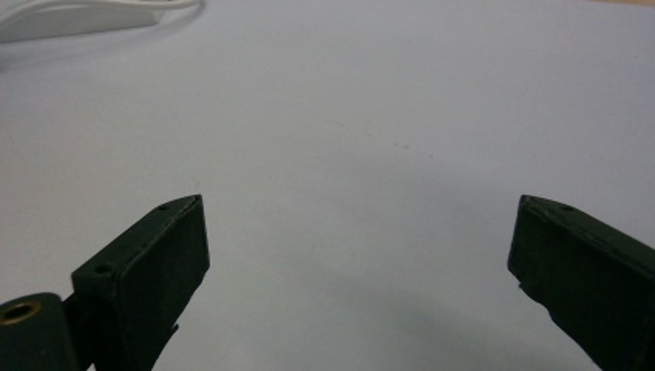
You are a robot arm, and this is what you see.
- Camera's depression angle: 49°
